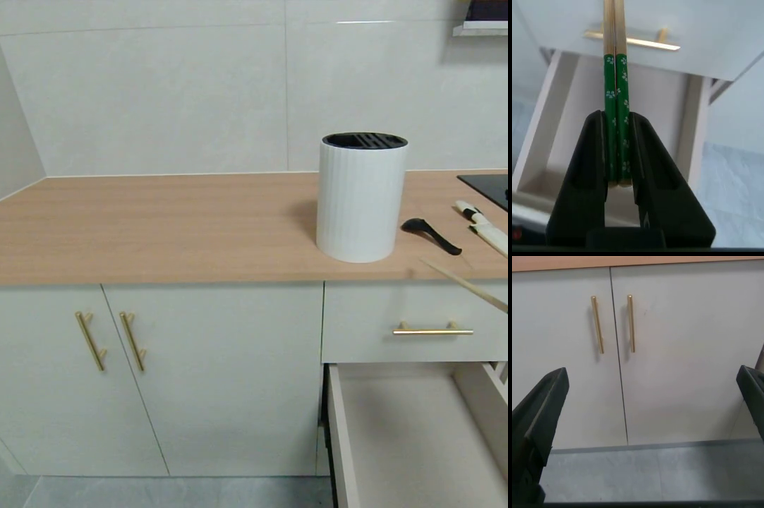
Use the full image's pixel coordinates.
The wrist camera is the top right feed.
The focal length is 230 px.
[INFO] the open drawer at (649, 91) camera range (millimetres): 649
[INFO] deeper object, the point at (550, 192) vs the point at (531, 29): point at (550, 192)
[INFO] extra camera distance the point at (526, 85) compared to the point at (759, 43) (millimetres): 296
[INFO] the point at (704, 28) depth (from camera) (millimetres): 369
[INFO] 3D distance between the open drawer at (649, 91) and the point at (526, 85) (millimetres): 393
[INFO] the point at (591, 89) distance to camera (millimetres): 642
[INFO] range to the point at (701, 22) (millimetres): 356
